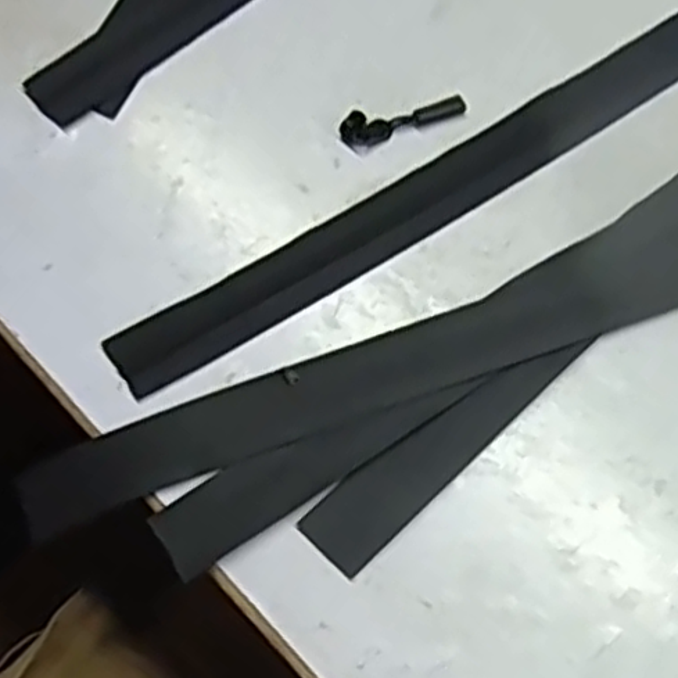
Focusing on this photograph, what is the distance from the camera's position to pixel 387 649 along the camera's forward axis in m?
0.340

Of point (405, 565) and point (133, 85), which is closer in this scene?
point (405, 565)

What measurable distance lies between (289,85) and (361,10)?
54 millimetres

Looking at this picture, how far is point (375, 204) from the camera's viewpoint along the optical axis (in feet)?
1.353

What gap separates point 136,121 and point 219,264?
83mm

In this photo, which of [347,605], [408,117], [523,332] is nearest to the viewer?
[347,605]

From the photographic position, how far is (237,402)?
1.235ft

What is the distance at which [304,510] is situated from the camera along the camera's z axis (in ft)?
1.177

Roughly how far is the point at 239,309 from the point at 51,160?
4.40 inches

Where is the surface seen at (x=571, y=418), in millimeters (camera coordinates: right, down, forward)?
(97, 33, 373)

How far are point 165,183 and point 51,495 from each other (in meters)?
0.144

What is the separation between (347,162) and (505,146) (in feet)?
0.240

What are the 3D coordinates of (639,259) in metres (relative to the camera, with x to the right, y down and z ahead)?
(0.133, -0.035, 0.398)

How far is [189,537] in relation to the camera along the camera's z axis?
0.354 metres

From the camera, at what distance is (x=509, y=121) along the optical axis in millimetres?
429

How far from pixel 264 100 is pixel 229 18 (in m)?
0.049

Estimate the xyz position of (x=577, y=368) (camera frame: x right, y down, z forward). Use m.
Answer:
(0.101, 0.012, 0.381)

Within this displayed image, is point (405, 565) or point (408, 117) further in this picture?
point (408, 117)

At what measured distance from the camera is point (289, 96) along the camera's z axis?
43.4cm

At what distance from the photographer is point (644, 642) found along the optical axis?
33.6cm

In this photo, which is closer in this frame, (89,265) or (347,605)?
(347,605)

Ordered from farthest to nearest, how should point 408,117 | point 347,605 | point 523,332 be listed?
point 408,117, point 523,332, point 347,605

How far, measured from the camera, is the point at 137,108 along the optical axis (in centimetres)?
43.4
